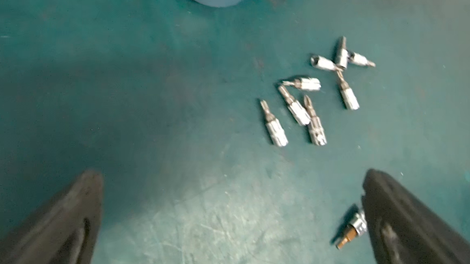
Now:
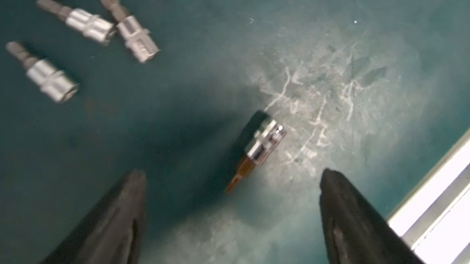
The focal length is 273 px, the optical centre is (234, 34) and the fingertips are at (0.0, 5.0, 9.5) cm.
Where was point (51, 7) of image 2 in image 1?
[284, 93]
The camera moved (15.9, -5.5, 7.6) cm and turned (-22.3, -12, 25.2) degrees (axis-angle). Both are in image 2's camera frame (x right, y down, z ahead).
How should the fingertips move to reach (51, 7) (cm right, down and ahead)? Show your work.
Match in image 1: (284, 93)
Lens distortion: small
Corrected for the turn = (284, 93) rotated by (22.3, 12, -25.2) degrees = (344, -54)
Disparity in x = 344 - 51 = 293 px
Pixels from centre = 344 - 234 = 110 px
Depth = (focal length · move right - pixels from centre · move ahead) / disparity = (273 · 15.9 - 110 · 7.6) / 293 = (4340.7 - 836) / 293 = 3504.7 / 293 = 12.0 cm
Right of the camera = (x - centre x) · depth / focal length = (51 - 234) · 12.0 / 273 = -8.0 cm
Down from the camera = (y - centre y) · depth / focal length = (7 - 34) · 12.0 / 273 = -1.2 cm
From the fingertips = (right, down, depth) - fingertips = (-8.0, -1.2, 12.0) - (0.0, 5.0, 9.5) = (-8.0, -6.2, 2.5) cm
Between the fingers? no
